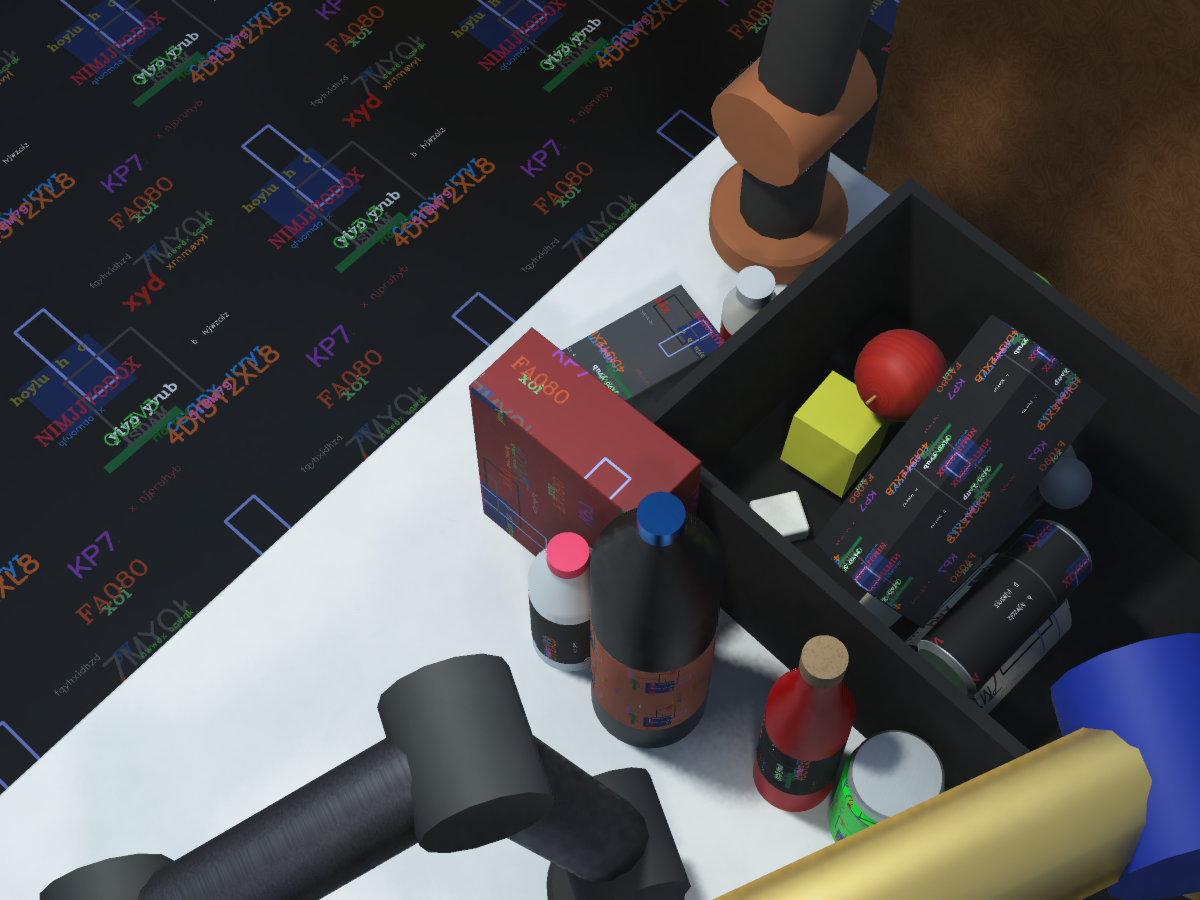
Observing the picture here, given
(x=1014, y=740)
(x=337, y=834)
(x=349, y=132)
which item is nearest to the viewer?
(x=337, y=834)

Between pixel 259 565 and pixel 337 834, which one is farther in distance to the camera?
pixel 259 565

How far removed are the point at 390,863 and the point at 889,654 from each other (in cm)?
39.4

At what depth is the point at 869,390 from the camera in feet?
4.844

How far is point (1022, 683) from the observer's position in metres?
1.499

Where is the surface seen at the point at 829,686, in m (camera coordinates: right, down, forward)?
(0.147, 0.151, 1.270)

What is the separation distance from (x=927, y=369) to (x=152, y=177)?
1.356 m

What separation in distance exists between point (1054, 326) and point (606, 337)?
0.341 meters

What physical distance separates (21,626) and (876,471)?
120.9 cm

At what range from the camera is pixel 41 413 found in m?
2.356

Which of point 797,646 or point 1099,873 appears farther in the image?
point 797,646

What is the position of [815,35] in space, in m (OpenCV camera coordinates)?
(0.152, -0.292, 1.402)

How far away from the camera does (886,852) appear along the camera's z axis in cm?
85.4

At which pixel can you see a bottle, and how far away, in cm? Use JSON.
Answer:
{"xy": [561, 602], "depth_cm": 140.5}

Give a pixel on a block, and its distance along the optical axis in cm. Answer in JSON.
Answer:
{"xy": [834, 435], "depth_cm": 151.3}

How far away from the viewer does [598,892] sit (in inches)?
50.23

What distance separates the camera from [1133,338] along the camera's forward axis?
6.608ft

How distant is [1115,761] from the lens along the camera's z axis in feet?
2.895

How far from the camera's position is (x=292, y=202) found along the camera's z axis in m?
2.496
